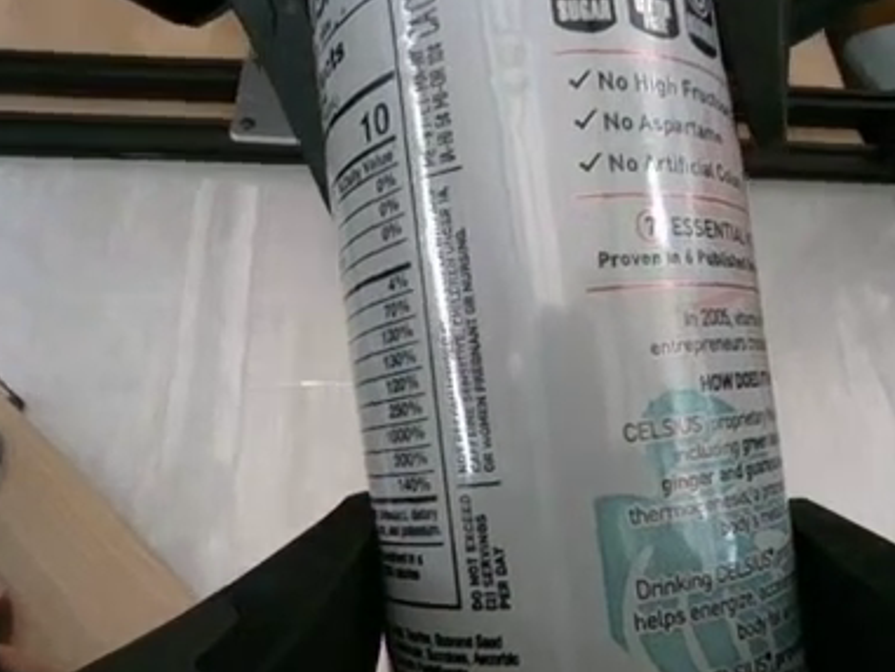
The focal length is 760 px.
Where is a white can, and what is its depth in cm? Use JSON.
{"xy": [555, 367], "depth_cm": 7.6}
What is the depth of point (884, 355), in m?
0.450
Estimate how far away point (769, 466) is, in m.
0.084
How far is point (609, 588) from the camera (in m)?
0.074
